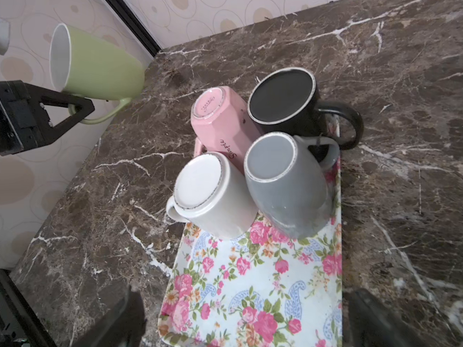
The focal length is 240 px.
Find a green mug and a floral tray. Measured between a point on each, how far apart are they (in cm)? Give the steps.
Green mug: pixel (92, 68), depth ~ 30.0 cm
Floral tray: pixel (252, 312), depth ~ 25.5 cm
Difference across the image ~ 33.4 cm
Depth difference = 30.0 - 25.5 = 4.5 cm
Straight-line distance = sqrt(difference across the image**2 + depth difference**2) = sqrt(33.4**2 + 4.5**2) = 33.7 cm
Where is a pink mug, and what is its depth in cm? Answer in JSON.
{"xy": [223, 125], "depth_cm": 27.8}
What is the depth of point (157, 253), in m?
0.363
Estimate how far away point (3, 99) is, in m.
0.236
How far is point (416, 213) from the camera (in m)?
0.234
